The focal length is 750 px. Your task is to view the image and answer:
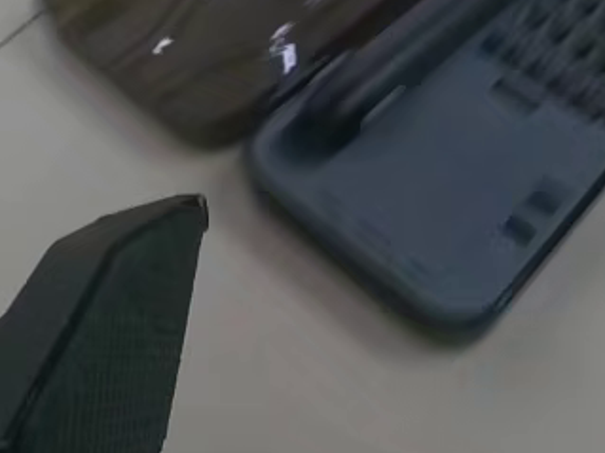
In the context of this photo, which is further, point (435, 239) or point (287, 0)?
point (287, 0)

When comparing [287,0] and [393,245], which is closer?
[393,245]

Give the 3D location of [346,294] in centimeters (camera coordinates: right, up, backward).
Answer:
(1.1, -1.7, -18.6)

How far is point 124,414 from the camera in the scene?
0.077 m

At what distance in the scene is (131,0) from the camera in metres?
0.245

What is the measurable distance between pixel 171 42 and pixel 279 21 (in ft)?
0.112

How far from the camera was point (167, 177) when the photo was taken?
0.208m

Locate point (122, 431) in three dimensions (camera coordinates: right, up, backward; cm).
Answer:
(-1.7, -2.0, -7.6)

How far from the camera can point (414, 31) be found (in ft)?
0.684

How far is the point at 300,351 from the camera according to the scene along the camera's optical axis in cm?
17.8

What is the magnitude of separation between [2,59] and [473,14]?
143 millimetres

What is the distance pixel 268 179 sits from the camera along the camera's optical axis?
0.196 m

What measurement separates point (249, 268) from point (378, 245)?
3.3 centimetres

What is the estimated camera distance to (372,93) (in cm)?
20.1

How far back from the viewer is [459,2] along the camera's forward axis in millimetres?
214

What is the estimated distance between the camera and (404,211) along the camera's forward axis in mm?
188

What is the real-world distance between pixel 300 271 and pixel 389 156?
0.038 m

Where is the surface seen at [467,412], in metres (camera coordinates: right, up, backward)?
(0.037, -0.041, -0.168)
